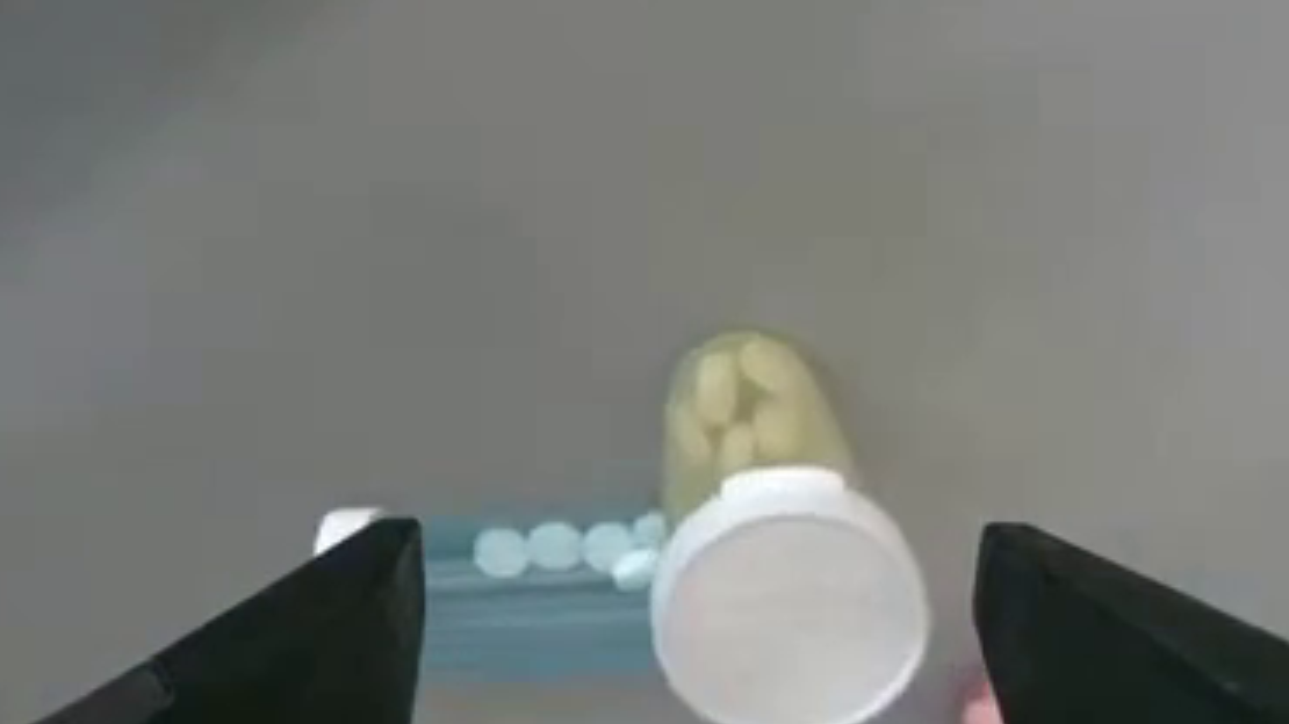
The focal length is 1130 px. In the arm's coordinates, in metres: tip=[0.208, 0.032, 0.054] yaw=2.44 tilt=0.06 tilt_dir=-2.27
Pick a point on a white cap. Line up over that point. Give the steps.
White cap: at (789, 586)
Spot straight below the gripper: (703, 555)
Gap right in the image ≈ 0.009 m
Gap up in the image ≈ -0.003 m
Image right, in the arm's axes = (cos(yaw), sin(yaw)) = (cos(2.44), sin(2.44)) = (-0.764, 0.645)
Image up, in the arm's axes = (-sin(yaw), cos(yaw)) = (-0.645, -0.764)
Move = gap right × image right + gap up × image up = 0.009 × (-0.764, 0.645) + (-0.003) × (-0.645, -0.764) = (-0.005, 0.008) m
New position = tip + move = (0.208, 0.032) + (-0.005, 0.008) = (0.203, 0.040) m
Distance to move = √((-0.005)² + 0.008²) = 0.009 m
Lined up already (within 0.02 m)? 0.009 < 0.02, so yes
